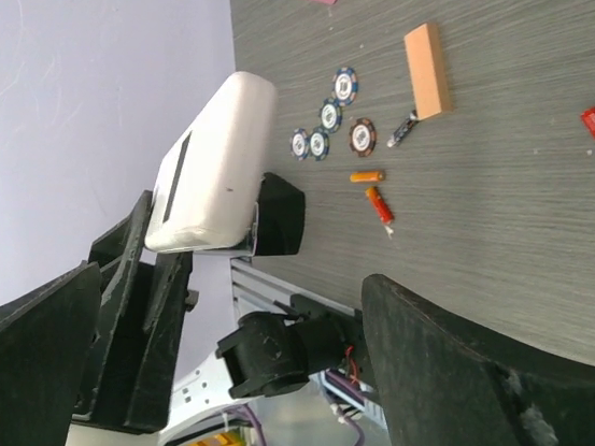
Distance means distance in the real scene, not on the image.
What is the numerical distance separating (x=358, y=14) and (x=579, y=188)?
0.880 feet

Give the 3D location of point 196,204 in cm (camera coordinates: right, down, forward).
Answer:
(-3.0, -0.5, 13.6)

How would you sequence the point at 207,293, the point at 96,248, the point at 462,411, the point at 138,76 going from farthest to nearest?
the point at 207,293
the point at 138,76
the point at 96,248
the point at 462,411

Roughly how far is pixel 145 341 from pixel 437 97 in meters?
0.300

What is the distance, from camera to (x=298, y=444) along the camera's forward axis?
0.719 metres

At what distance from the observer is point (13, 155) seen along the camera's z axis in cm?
62.3

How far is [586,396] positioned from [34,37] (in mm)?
749

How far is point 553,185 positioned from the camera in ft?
1.134

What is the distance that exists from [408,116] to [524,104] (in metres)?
0.104

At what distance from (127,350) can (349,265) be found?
0.346 metres

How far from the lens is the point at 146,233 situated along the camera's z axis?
8.64 inches

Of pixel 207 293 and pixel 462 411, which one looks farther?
pixel 207 293

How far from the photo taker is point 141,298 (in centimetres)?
25.2

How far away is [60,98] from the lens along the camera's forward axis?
2.129ft

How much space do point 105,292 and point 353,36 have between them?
37.8 cm

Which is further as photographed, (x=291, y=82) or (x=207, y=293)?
(x=207, y=293)

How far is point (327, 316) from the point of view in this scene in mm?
577

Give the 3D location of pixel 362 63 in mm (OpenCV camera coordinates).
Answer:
(64, -162, 485)

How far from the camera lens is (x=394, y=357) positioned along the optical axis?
12.1cm

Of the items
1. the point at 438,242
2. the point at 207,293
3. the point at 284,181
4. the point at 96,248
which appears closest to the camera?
the point at 96,248

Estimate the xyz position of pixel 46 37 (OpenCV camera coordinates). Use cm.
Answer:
(-36.0, -26.9, 62.8)

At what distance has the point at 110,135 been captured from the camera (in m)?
0.695

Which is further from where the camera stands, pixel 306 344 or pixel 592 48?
pixel 306 344
